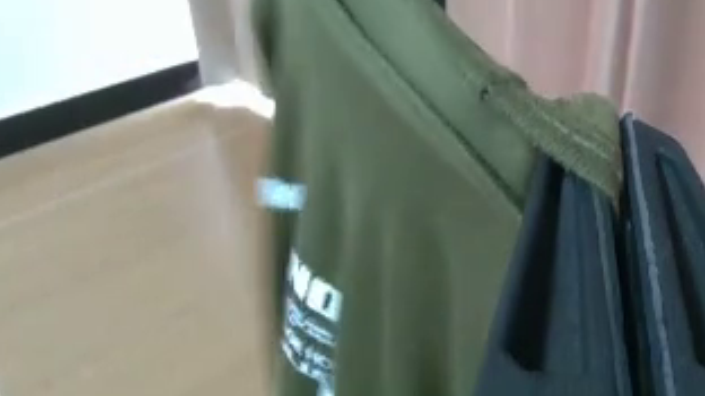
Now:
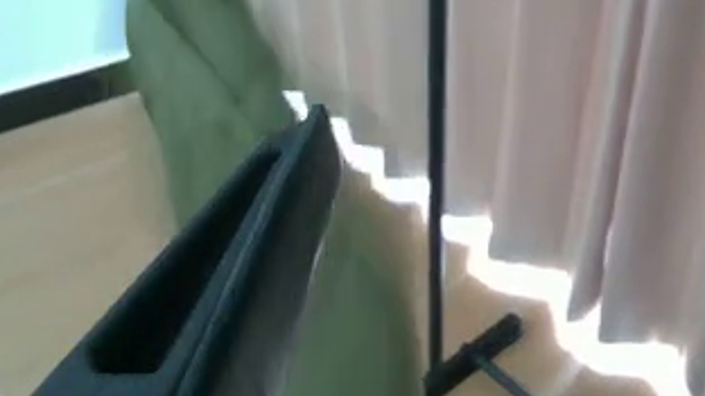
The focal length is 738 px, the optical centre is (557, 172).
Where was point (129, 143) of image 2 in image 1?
[134, 162]
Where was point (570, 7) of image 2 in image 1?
[562, 2]
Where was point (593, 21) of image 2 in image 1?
[584, 14]
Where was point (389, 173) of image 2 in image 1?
hidden
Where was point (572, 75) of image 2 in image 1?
[567, 68]
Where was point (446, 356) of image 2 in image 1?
hidden
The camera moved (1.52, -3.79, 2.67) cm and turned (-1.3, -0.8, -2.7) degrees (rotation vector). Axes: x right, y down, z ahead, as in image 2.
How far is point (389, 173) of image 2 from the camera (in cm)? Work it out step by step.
Match in image 1: hidden, so can't triangulate
Estimated depth ≈ 147.3 cm
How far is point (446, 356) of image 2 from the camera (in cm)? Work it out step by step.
Match in image 1: hidden, so can't triangulate
Estimated depth ≈ 118.4 cm
